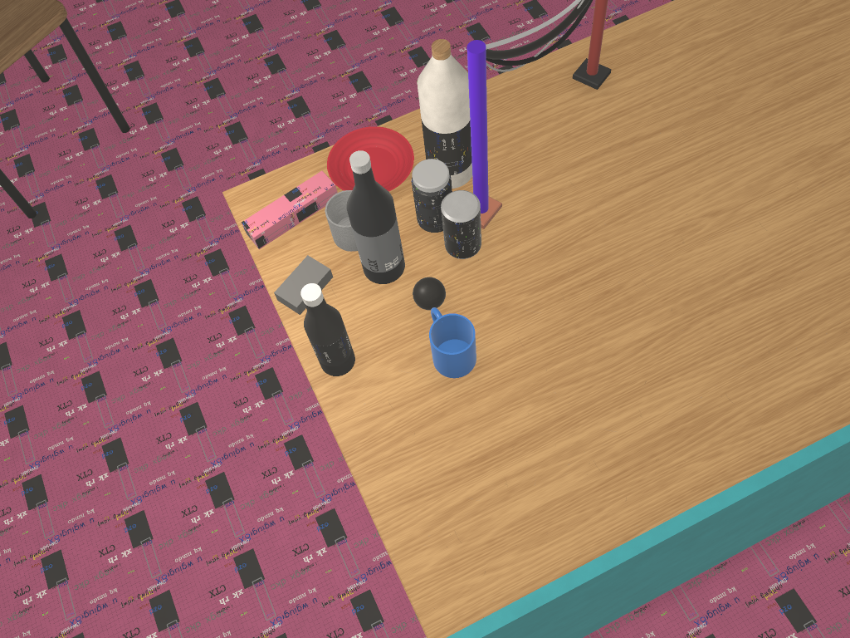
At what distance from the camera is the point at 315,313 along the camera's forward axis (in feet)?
4.08

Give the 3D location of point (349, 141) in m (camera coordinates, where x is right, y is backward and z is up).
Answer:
(-0.145, -1.624, 0.343)

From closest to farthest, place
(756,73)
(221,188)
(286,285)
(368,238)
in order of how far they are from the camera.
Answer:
(368,238) < (286,285) < (756,73) < (221,188)

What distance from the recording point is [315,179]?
1.55 meters

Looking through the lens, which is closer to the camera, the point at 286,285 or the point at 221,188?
the point at 286,285

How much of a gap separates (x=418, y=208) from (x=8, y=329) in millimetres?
1381

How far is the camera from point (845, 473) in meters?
1.48

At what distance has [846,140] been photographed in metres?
1.55

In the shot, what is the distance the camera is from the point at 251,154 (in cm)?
248.5

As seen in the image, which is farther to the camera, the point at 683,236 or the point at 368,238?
the point at 683,236

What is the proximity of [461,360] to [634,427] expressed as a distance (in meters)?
0.29

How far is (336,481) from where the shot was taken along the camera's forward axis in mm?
1992

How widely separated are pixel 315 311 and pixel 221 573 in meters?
0.94

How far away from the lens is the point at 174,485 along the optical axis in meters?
2.02

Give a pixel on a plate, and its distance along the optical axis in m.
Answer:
[382, 152], 1.620 m

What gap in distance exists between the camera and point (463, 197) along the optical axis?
1.41 m

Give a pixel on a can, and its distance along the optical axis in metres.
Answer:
(461, 223), 1.395 metres

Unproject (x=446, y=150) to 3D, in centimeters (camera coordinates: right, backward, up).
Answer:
(3.7, -147.5, 29.5)

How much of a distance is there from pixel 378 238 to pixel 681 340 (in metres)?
0.53
